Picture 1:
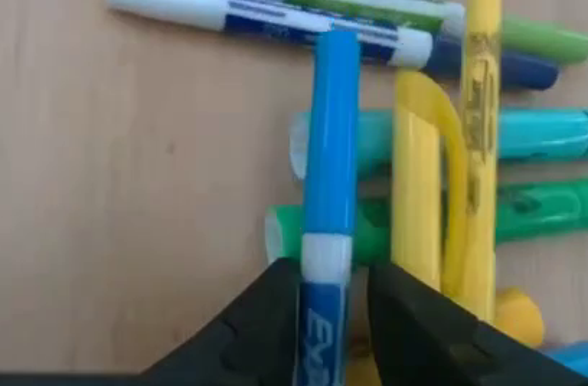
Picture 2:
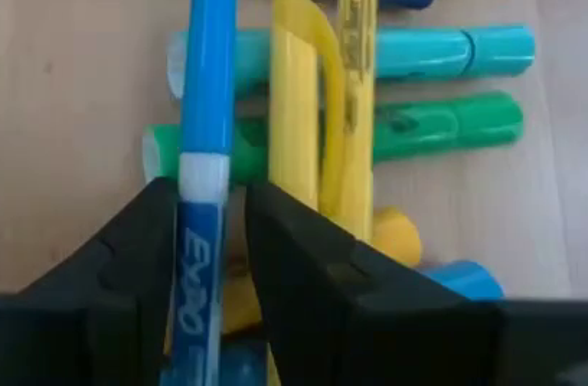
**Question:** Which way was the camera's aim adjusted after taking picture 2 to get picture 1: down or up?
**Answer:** up

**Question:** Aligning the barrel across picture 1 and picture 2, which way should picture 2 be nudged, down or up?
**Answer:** down

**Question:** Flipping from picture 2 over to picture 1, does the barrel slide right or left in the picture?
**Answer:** right

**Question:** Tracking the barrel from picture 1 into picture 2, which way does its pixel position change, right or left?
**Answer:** left

